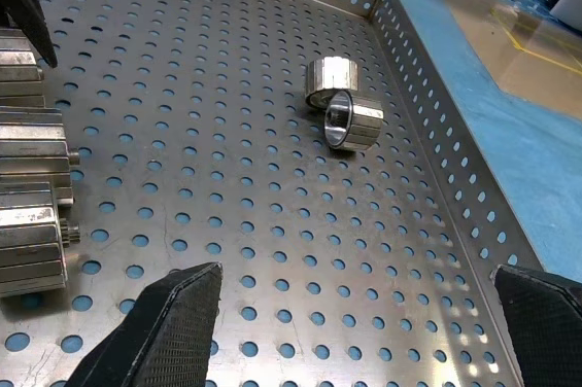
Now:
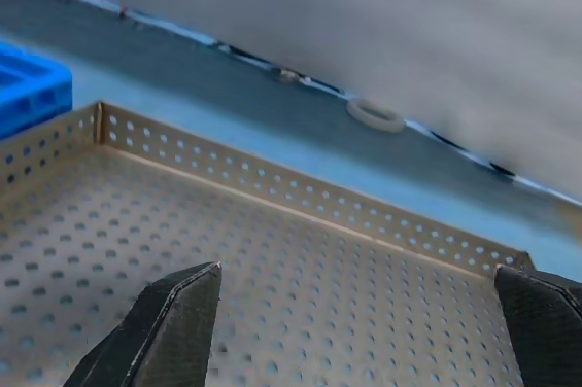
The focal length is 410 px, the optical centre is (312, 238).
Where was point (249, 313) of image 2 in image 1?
[119, 14]
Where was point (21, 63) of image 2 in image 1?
out of view
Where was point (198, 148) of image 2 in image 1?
out of view
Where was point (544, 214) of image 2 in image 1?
out of view
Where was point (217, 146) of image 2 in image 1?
out of view
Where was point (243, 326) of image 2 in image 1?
[115, 22]
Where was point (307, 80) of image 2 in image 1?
out of view
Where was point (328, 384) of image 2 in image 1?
[207, 66]
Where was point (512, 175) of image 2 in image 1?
out of view
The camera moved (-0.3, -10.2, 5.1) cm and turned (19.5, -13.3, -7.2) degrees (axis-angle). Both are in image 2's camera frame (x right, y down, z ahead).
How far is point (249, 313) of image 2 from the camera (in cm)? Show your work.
In image 1: (119, 14)
Lens distortion: small
Without the rotation = (119, 14) rotated by (-19.5, 13.3, 7.2) degrees = (257, 168)
Parallax in y = 168 - 313 = -145 px
Pixels from centre = 168 - 238 = -70 px
Depth = (focal length · move down - pixels from centre · move ahead) / parallax = (410 · (-10.2) - (-70) · 5.1) / (-145) = (-4182 - (-357)) / (-145) = -3825 / (-145) = 26.4 cm
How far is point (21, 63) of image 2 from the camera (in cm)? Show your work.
In image 1: out of view, so can't triangulate
Depth ≈ 33.9 cm
